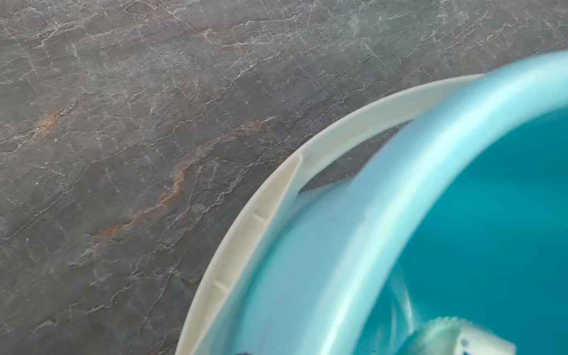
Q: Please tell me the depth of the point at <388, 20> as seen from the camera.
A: 39.8 cm
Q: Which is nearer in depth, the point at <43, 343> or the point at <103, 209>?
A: the point at <43, 343>
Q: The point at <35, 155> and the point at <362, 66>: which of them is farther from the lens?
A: the point at <362, 66>
